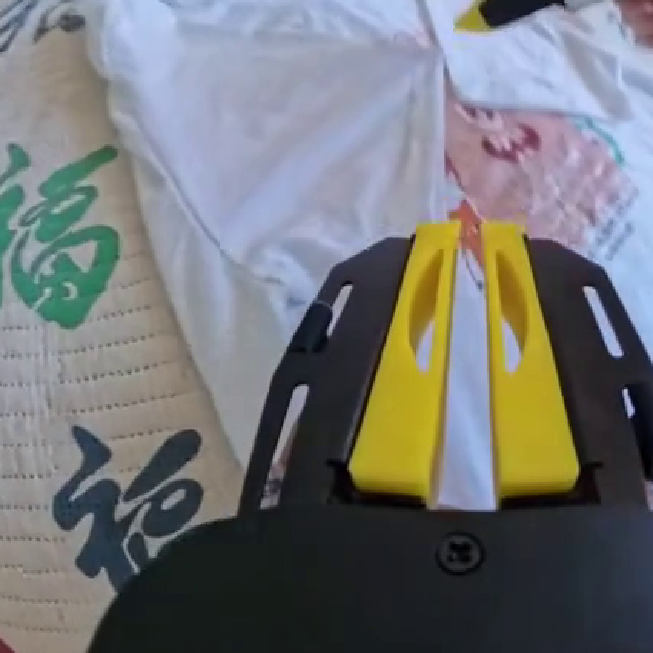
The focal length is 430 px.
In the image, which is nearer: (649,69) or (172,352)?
(172,352)

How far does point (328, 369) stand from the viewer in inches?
3.37

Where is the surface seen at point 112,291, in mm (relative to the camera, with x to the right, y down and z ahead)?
(-109, -12, 213)

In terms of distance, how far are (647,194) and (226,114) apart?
331 mm

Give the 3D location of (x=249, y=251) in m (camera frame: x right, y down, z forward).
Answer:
(-0.040, -0.036, 0.221)

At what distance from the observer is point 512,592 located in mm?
47

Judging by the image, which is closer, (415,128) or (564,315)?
(564,315)

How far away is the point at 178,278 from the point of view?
21.6cm

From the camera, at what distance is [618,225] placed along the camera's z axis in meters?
0.256

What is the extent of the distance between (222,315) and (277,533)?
0.524 feet

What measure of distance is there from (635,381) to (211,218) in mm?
210

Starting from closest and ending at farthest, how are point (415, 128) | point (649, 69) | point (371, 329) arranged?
point (371, 329) → point (415, 128) → point (649, 69)

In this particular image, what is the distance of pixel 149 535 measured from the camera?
0.596ft

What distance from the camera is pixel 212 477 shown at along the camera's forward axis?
0.629 feet

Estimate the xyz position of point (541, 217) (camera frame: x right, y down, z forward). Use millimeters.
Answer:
(139, -69, 251)

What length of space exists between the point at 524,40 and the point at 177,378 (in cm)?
41.6

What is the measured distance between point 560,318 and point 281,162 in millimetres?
202

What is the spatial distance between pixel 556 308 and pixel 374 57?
0.280 meters

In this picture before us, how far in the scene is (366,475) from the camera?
2.76 inches

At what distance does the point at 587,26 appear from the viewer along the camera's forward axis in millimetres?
366

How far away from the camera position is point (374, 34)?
29.2cm

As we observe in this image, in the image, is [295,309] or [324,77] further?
[324,77]

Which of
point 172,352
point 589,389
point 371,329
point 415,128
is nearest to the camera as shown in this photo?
point 589,389
